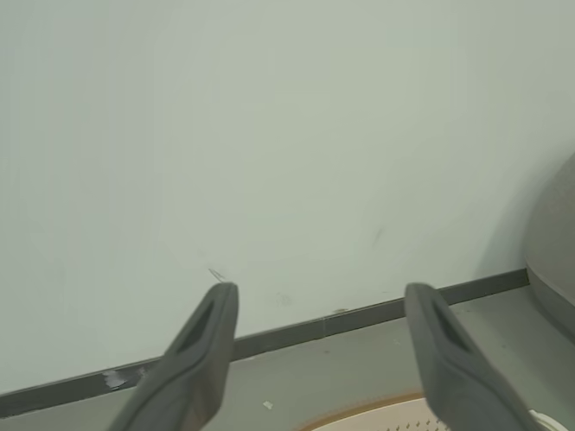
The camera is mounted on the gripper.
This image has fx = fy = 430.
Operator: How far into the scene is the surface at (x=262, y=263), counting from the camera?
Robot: The depth is 666 millimeters.
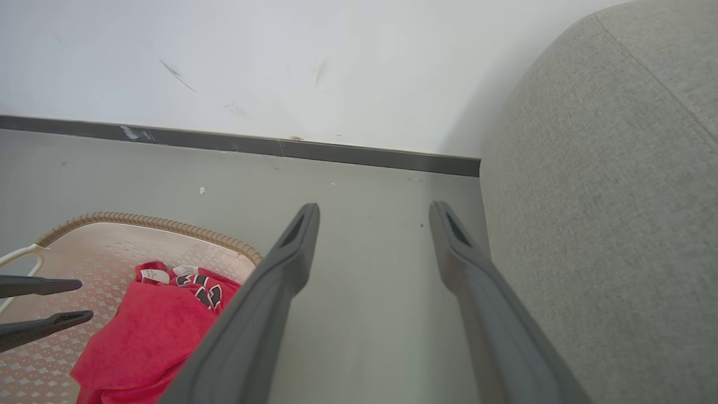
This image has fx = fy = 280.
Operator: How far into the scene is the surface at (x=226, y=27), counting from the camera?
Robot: The depth is 394 millimeters.
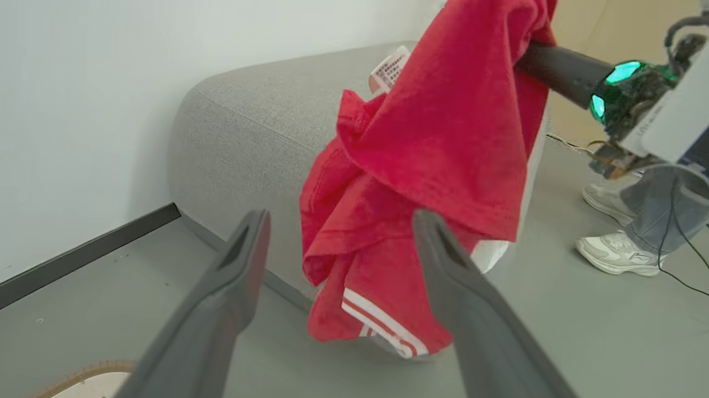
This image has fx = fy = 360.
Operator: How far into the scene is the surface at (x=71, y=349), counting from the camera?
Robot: The depth is 538 millimeters.
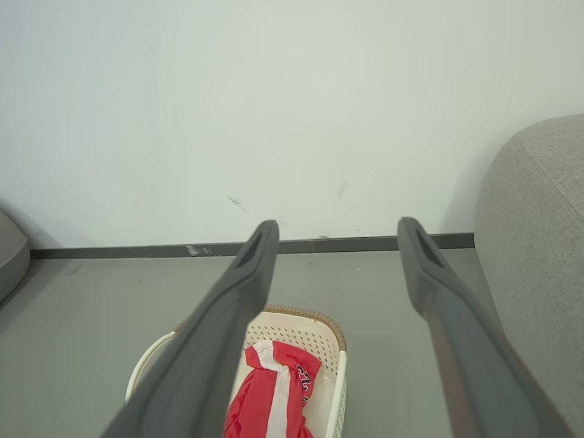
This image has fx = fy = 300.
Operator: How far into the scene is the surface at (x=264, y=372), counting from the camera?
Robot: The depth is 539 millimeters.
